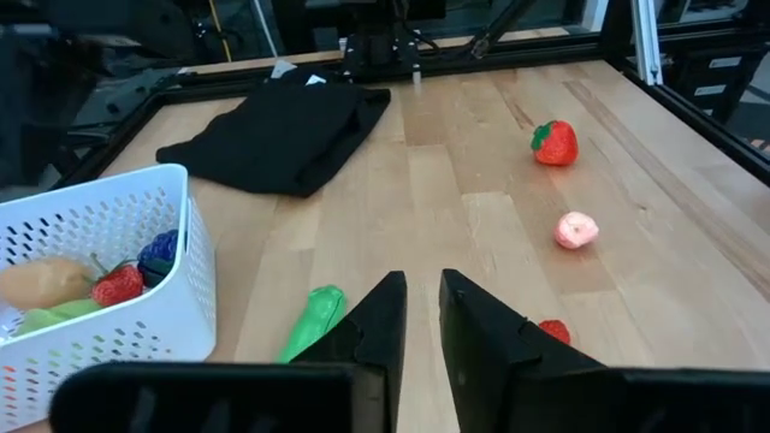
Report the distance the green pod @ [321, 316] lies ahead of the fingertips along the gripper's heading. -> 12.6 centimetres
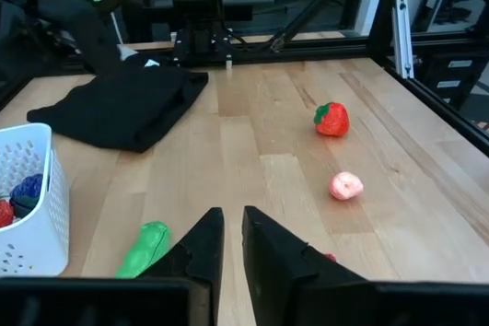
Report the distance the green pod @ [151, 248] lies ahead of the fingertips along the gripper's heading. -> 12.2 centimetres
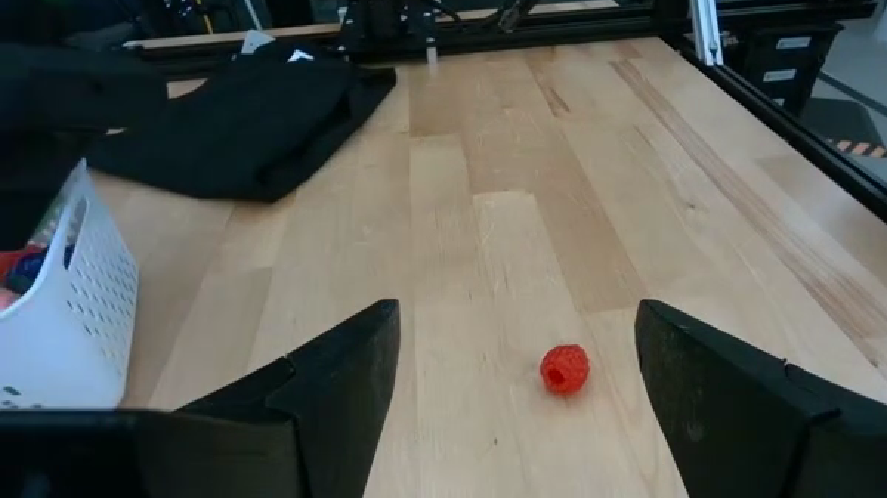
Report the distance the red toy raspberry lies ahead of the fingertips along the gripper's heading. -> 10.0 centimetres
